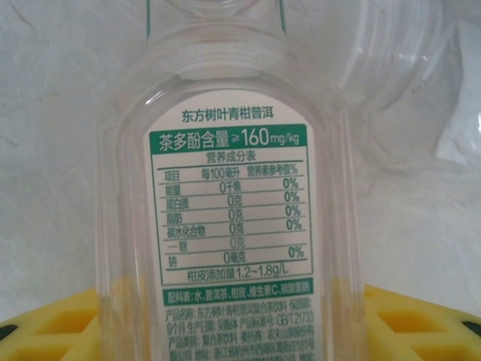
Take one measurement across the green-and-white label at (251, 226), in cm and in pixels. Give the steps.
Real size ≈ 3.3 cm
Edges: (151, 231), (317, 223)
Size in the image = √((317 − 151)² + (231 − 223)²) = 166 px
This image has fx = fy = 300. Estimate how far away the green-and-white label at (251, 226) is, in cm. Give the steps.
Distance = focal length × real size / size in the image = 300 × 3.3 / 166 = 6.0 cm
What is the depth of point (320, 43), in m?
0.121
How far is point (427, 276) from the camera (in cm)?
11.7
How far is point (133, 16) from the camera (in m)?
0.116
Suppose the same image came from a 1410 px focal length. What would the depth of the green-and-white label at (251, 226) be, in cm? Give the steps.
Distance = focal length × real size / size in the image = 1410 × 3.3 / 166 = 28.0 cm
